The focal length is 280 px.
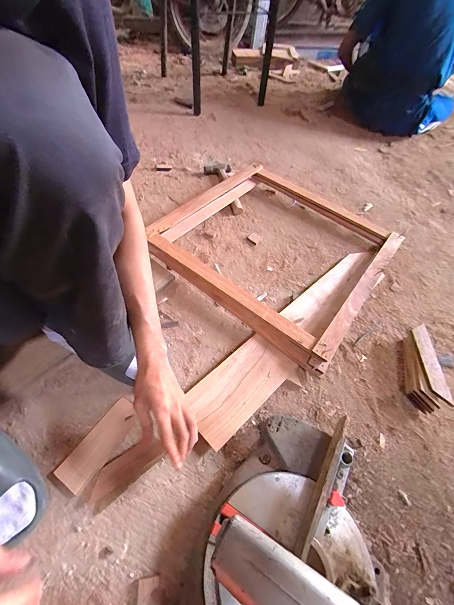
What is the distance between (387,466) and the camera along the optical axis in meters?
0.480

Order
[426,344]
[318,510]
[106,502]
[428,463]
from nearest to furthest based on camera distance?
[318,510], [106,502], [428,463], [426,344]

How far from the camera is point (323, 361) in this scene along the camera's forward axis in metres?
0.545

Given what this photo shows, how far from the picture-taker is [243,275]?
2.374ft

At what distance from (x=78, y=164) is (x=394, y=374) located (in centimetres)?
64.3

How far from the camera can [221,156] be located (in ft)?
3.568

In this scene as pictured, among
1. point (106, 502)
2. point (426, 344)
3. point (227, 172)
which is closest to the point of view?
point (106, 502)

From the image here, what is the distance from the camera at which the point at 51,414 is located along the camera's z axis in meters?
0.492

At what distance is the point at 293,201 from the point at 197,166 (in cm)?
38.6

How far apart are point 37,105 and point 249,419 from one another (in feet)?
1.654

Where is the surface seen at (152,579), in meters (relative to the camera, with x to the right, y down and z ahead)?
(-0.104, 0.383, 0.381)

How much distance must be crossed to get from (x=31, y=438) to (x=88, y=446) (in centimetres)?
9.8

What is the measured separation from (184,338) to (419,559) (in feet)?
1.708

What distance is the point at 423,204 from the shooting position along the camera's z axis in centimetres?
97.9

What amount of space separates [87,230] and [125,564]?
459mm

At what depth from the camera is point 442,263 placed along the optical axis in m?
0.796

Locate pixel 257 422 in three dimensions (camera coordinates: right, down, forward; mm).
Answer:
(57, 221, 506)

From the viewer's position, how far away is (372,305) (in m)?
0.682

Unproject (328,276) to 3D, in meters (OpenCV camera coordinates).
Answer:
(0.268, -0.069, 0.730)

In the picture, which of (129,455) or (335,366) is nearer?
(129,455)

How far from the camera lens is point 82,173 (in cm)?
19.0

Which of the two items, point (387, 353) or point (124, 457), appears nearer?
point (124, 457)

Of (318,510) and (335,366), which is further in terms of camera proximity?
(335,366)
